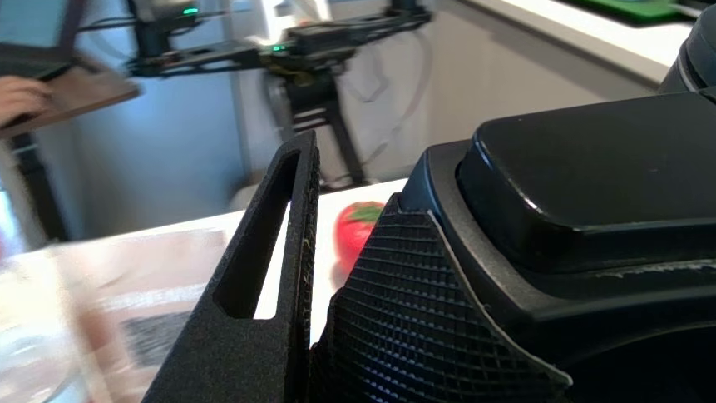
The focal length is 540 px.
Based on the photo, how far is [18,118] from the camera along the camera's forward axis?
3.154ft

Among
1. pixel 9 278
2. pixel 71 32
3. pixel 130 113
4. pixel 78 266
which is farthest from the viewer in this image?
pixel 130 113

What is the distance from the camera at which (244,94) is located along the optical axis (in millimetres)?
1741

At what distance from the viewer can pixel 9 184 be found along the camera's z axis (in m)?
1.350

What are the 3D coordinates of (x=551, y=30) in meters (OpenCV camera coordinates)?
(0.443, -0.393, 1.228)

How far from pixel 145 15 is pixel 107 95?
233 mm

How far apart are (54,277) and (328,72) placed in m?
1.102

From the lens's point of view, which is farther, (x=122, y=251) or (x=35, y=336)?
(x=122, y=251)

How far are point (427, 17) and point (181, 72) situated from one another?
661mm

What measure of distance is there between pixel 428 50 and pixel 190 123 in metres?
0.840

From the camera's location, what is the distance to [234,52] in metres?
1.231

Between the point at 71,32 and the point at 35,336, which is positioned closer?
the point at 35,336

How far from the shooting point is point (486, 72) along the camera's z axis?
1561 millimetres

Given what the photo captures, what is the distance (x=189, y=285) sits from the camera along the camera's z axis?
33.1 cm

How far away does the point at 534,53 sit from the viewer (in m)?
1.328

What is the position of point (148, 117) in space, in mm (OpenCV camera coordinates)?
(-661, -265, 1679)

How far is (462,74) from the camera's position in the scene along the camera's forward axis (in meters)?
1.687

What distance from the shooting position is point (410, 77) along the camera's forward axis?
1.915 metres

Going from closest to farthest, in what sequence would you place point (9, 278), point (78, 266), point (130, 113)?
point (9, 278) → point (78, 266) → point (130, 113)

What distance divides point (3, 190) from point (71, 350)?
136.8cm

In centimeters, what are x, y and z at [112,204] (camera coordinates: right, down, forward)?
(-82.1, 0.8, 178.9)

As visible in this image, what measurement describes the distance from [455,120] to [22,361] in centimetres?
166.8

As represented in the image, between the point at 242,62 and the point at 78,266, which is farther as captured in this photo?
the point at 242,62
